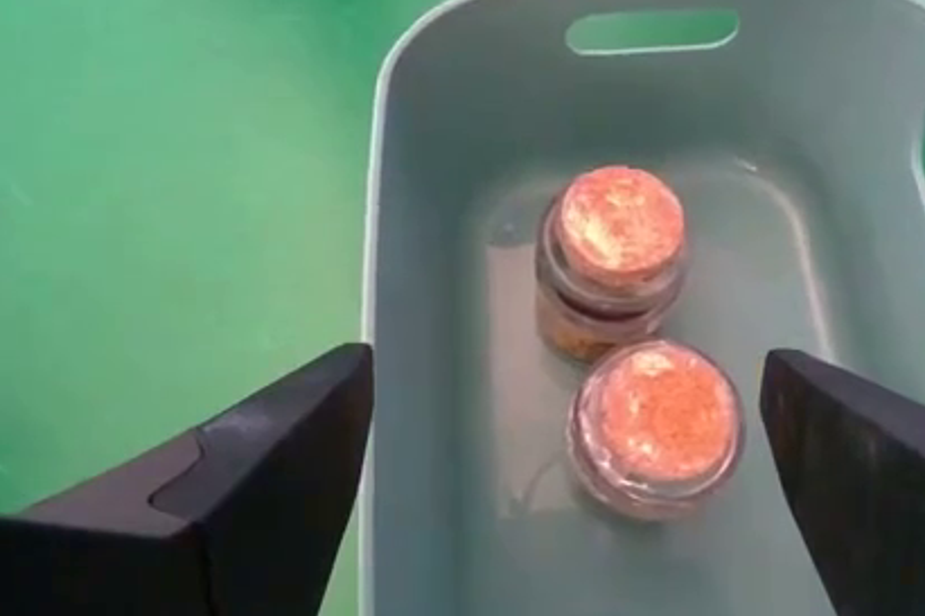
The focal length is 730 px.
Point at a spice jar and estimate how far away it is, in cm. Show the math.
Pixel: (653, 429)
Edge pixels: (616, 510), (695, 351)
Span in the image = √((695 - 616)² + (510 - 351)²) = 178 px
Physical span ≈ 4.2 cm
Distance from the camera = focal length · physical span / span in the image = 730 · 4.2 / 178 = 17.2 cm
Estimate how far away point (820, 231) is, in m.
0.232
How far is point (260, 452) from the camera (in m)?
0.073
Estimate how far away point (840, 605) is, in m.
0.086
